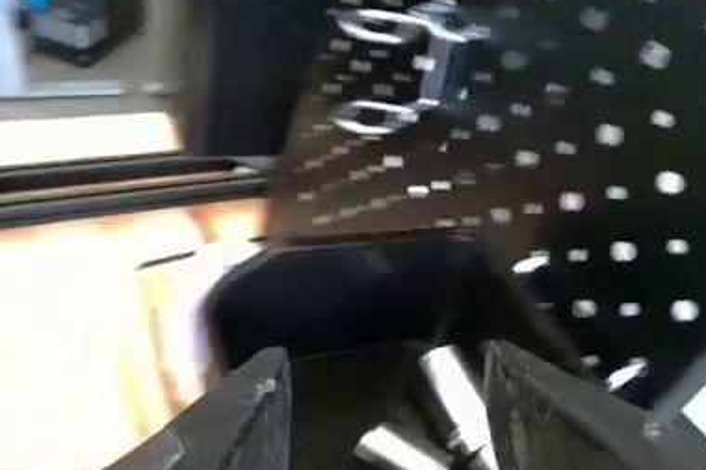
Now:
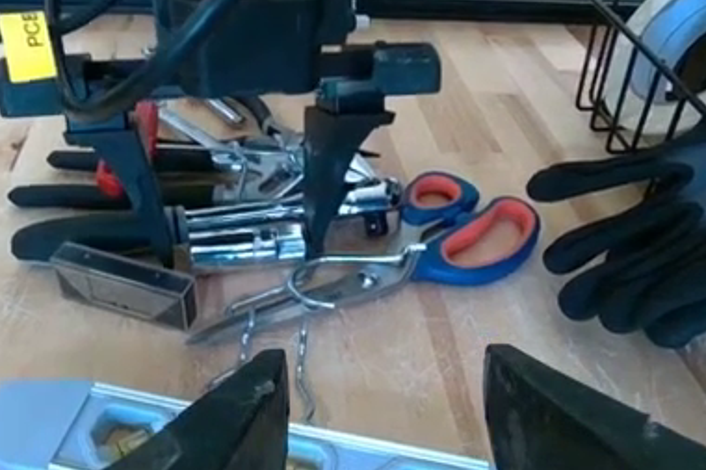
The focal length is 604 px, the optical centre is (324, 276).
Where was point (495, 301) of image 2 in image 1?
out of view
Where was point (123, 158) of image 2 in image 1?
out of view
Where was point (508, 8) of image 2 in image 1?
[126, 202]
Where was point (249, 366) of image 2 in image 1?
on the gripper
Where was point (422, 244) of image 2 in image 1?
out of view
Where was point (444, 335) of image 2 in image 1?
out of view
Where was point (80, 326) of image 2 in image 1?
out of view
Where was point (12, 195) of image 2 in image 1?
out of view
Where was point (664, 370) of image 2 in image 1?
out of view
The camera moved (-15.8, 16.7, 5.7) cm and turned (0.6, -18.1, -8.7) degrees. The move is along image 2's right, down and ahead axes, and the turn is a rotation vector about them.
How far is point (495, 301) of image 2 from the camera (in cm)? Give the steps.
Match in image 1: out of view, so can't triangulate
Depth ≈ 30.1 cm
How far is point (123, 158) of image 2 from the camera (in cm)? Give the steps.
Match in image 1: out of view, so can't triangulate
Depth ≈ 24.7 cm
